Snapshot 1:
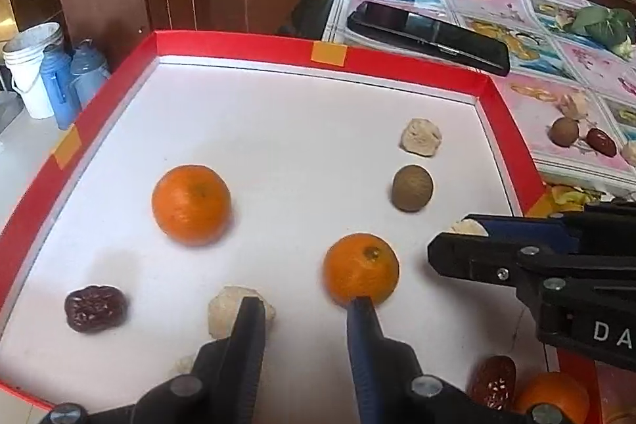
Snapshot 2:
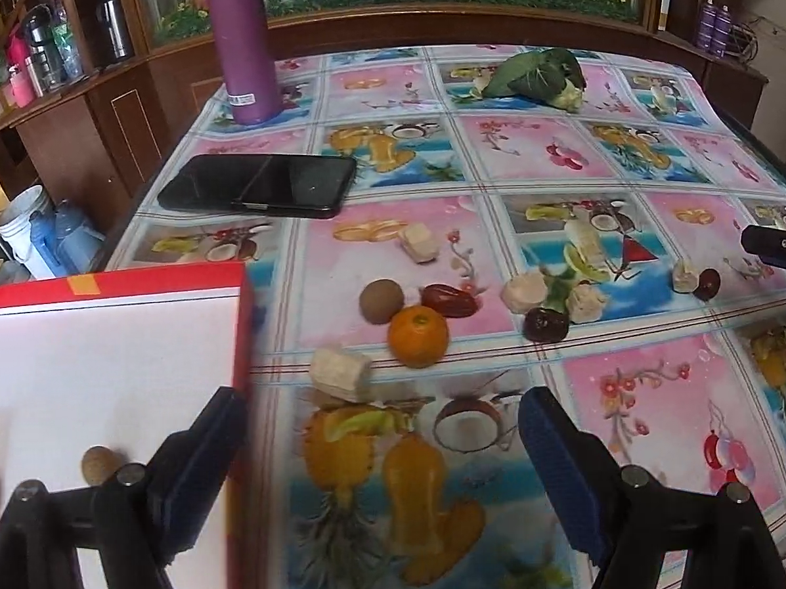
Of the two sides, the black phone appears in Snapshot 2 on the left.
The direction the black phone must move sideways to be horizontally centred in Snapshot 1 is left.
